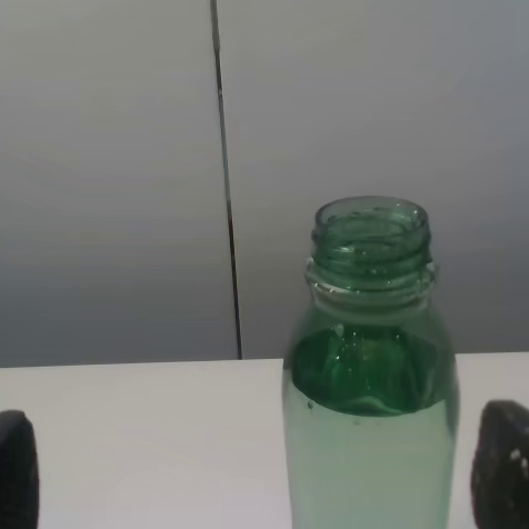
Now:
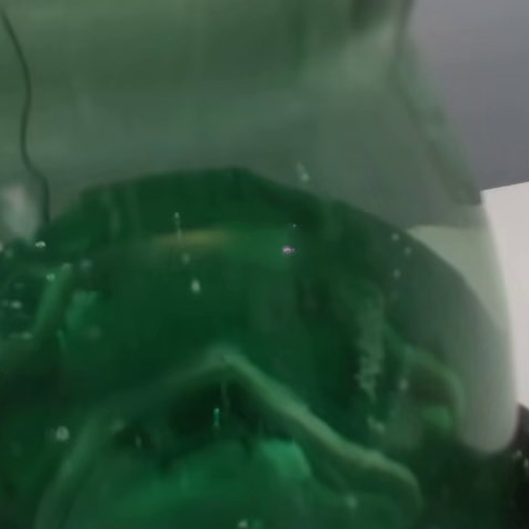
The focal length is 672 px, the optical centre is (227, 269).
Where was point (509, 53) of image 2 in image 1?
out of view
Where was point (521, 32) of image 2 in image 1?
out of view
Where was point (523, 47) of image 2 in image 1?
out of view
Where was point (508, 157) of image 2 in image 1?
out of view
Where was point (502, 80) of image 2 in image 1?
out of view
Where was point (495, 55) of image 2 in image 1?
out of view
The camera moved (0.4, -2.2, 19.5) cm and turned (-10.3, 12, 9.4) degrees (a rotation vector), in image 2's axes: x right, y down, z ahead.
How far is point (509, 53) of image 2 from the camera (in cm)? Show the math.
Match in image 1: out of view, so can't triangulate
Depth: about 47.8 cm
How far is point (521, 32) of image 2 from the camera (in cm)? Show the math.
Match in image 1: out of view, so can't triangulate
Depth: about 47.0 cm
